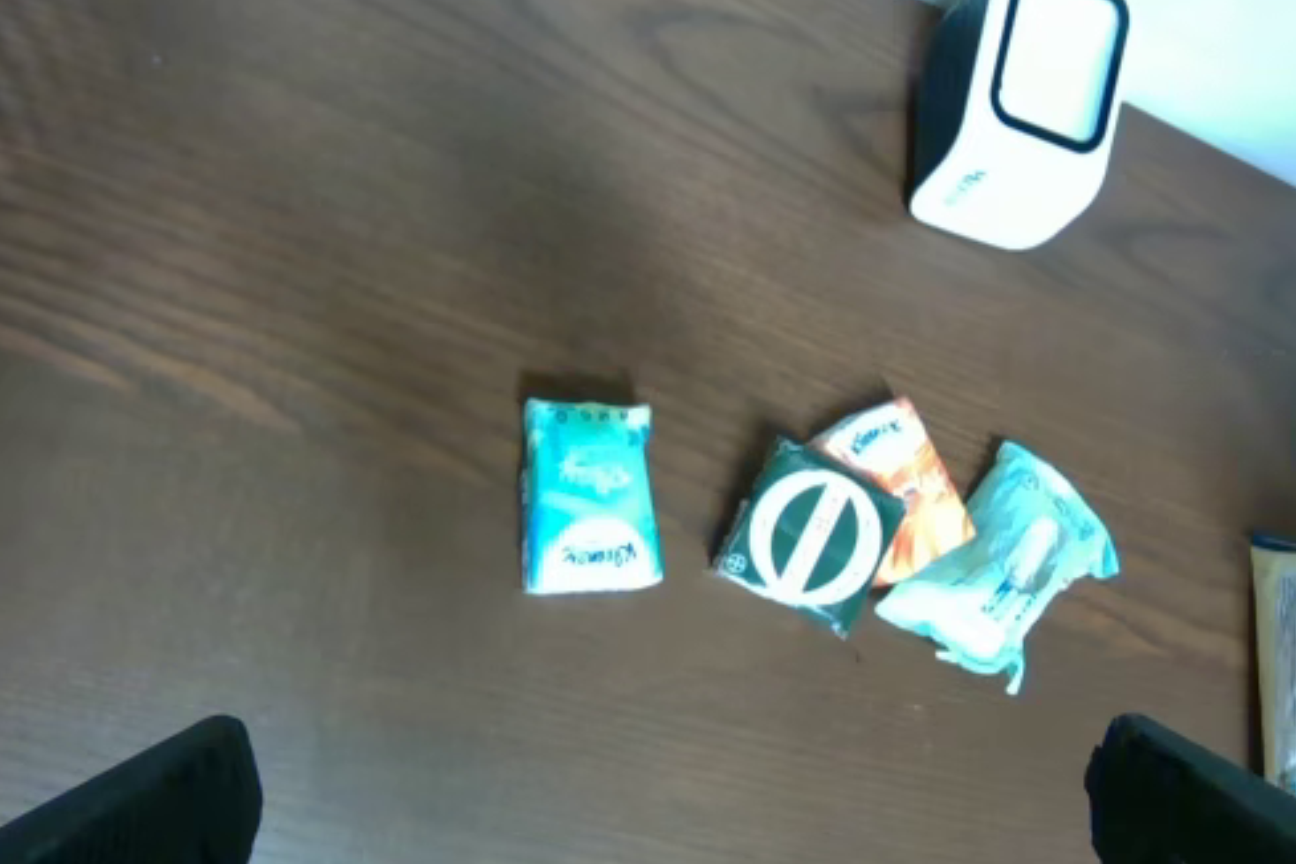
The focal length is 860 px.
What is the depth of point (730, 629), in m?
0.376
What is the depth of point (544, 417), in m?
0.335
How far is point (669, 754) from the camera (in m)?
0.355
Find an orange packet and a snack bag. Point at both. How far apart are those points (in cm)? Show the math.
Orange packet: pixel (881, 443), depth ≈ 38.9 cm
Snack bag: pixel (592, 536), depth ≈ 32.9 cm
Offset in the image plane ≈ 13.0 cm
Depth offset = 38.9 - 32.9 = 6.0 cm
Distance = sqrt(offset in the image plane^2 + depth offset^2) = sqrt(13.0^2 + 6.0^2) = 14.3 cm
